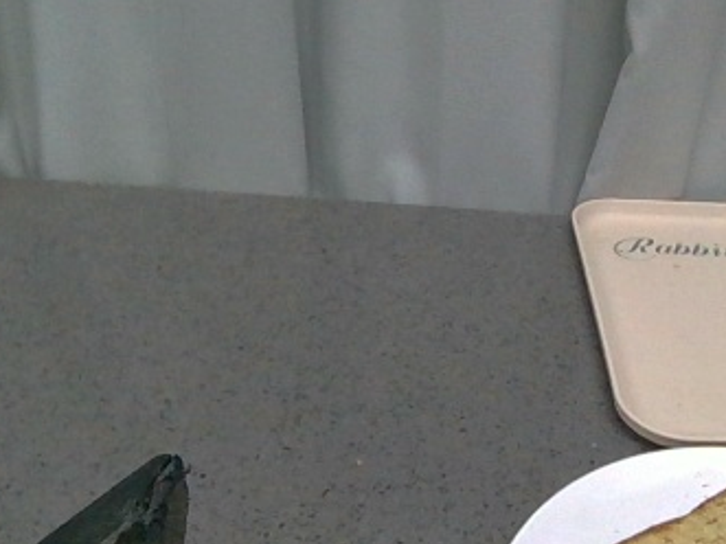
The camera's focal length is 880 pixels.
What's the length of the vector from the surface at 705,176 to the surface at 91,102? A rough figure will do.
~46 centimeters
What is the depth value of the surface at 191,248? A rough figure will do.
~62 centimeters
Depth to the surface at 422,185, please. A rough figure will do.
~66 centimeters
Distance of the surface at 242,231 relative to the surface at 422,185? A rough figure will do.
~14 centimeters
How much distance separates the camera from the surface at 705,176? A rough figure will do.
~64 centimeters
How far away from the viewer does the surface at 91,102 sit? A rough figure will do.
~67 centimeters
